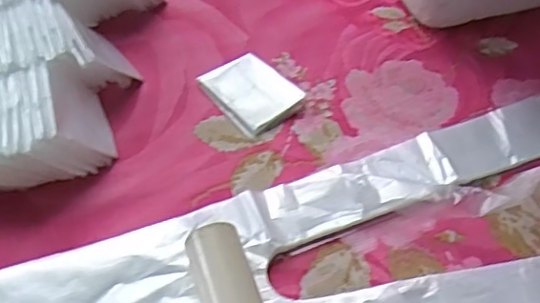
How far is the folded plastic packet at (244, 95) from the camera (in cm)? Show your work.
Edges: (227, 63), (281, 122)
Real span ≈ 7.4 cm
Span in pixels = √((281 − 227)² + (122 − 63)²) = 80 px
Focal length ≈ 560 px
Depth = focal length × real span ÷ span in pixels = 560 × 7.4 ÷ 80 = 51.8 cm
